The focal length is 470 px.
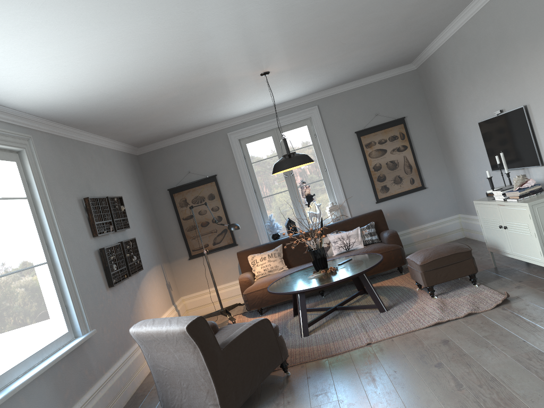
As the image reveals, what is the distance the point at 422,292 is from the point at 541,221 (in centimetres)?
142

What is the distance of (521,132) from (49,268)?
15.0ft

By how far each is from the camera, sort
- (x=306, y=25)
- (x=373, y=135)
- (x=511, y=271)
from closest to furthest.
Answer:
1. (x=306, y=25)
2. (x=511, y=271)
3. (x=373, y=135)

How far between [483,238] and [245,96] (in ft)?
12.3

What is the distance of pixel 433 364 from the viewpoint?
129 inches

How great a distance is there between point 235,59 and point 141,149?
3.38m

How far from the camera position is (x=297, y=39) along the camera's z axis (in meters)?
4.28

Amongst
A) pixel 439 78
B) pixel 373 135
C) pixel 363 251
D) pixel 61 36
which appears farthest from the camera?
pixel 373 135

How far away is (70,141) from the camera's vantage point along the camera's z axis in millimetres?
4983

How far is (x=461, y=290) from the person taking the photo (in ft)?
15.2

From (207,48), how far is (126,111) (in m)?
1.56

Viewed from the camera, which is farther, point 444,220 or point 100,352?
point 444,220

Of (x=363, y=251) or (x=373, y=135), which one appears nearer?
(x=363, y=251)

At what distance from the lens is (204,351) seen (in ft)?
10.6

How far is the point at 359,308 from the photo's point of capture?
489cm

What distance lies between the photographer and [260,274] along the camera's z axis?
638 cm

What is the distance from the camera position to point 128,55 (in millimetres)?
3460

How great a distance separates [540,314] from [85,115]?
171 inches

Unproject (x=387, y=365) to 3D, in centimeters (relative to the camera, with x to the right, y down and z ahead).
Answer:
(85, 121, 347)

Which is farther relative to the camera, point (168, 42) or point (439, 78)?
point (439, 78)

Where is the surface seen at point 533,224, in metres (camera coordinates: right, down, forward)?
(2.22, 0.20, 4.00)

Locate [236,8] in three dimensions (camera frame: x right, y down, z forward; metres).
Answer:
(-0.24, -1.31, 3.22)

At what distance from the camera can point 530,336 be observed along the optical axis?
3.25 meters
